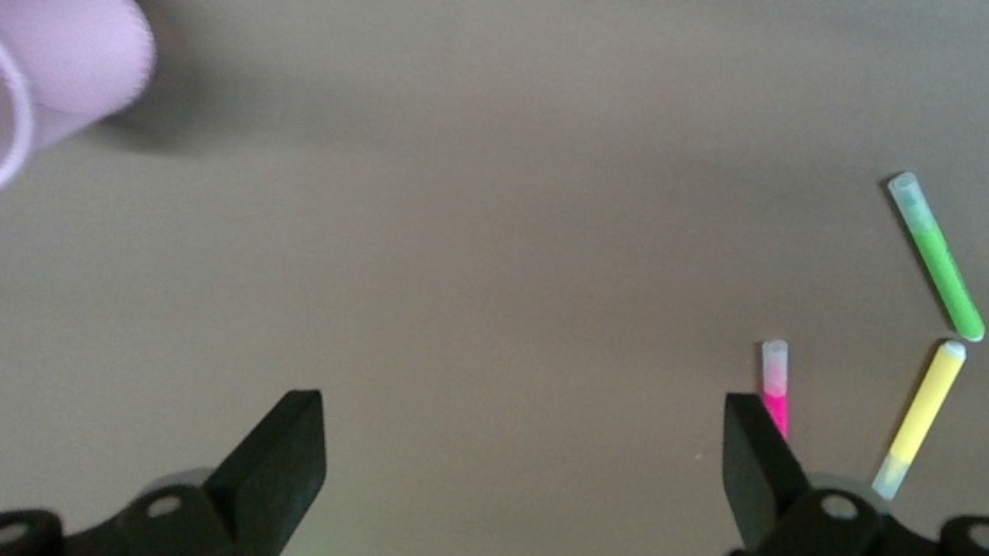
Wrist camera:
If a horizontal line swept up the image from its bottom edge, which would it touch first, the pink marker seen at (777, 346) or the pink cup seen at (76, 37)?
the pink marker
Tracing a straight line with your finger from the pink cup seen at (76, 37) toward the pink marker seen at (777, 346), do you move right or left?
right
Which side of the pink cup seen at (76, 37) is the inner side, facing the pink marker seen at (777, 346), in the image, left or right?
right
Does `assert z(the pink marker seen at (777, 346)) >= z(the pink cup seen at (76, 37))` pass, with z the distance along the camera's optical axis?
yes
If this photo were flipped upside down, would the pink marker seen at (777, 346) appear below the pink cup seen at (76, 37)?
no
